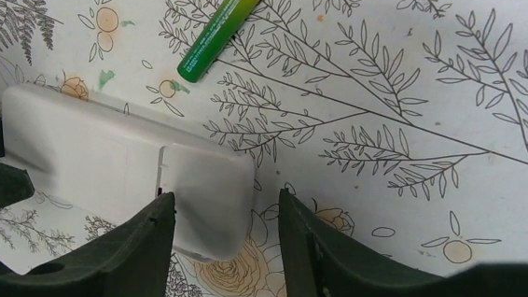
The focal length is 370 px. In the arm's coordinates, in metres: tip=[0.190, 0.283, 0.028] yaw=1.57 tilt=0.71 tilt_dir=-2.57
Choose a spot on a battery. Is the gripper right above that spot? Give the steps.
Battery: pixel (241, 1)
Where the gripper would land: (226, 201)
Gap right in the image: about 0.004 m
Gap up in the image: about 0.076 m
Image right, in the arm's axes = (cos(yaw), sin(yaw)) = (cos(1.57), sin(1.57)) = (0.001, 1.000)
Image up, in the arm's axes = (-sin(yaw), cos(yaw)) = (-1.000, 0.001)
Move = gap right * image right + gap up * image up = 0.004 * (0.001, 1.000) + 0.076 * (-1.000, 0.001) = (-0.076, 0.004) m
New position = tip + move = (0.190, 0.283) + (-0.076, 0.004) = (0.114, 0.287) m
Length of the move = sqrt((-0.076)^2 + 0.004^2) = 0.076 m
Lined up (within 0.02 m)? 0.076 >= 0.02, so no
